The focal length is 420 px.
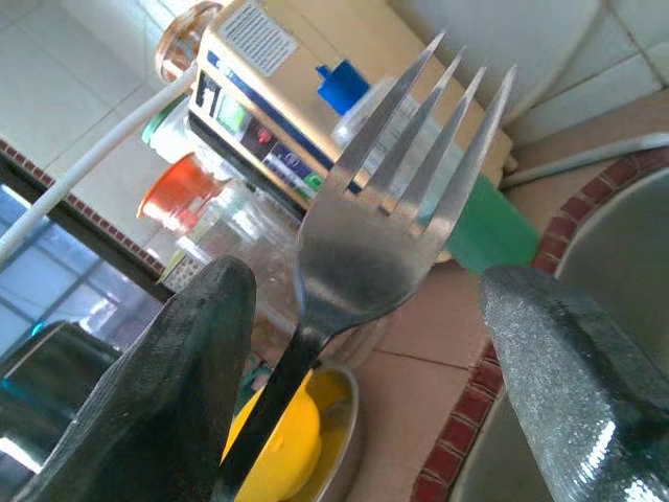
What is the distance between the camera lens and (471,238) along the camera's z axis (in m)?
0.310

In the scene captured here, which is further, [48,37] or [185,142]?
[48,37]

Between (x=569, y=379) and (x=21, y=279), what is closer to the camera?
(x=569, y=379)

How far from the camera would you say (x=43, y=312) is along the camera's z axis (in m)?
0.896

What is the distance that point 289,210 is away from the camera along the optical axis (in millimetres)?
492

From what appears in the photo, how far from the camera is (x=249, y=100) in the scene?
342mm

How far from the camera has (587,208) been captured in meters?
0.316

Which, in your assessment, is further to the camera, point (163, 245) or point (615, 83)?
point (163, 245)

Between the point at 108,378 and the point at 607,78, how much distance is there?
1.381 feet

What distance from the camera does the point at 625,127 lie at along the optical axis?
33.7 cm

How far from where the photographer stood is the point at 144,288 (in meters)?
0.904

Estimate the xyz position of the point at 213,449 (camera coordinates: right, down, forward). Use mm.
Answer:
(-21, 36, 73)

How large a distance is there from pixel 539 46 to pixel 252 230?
29.9cm

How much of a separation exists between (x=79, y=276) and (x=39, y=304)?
0.329ft

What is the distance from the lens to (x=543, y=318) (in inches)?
2.94

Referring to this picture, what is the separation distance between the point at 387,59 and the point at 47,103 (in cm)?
79.7

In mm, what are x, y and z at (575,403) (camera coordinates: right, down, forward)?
(39, 25, 66)

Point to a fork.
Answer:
(392,224)
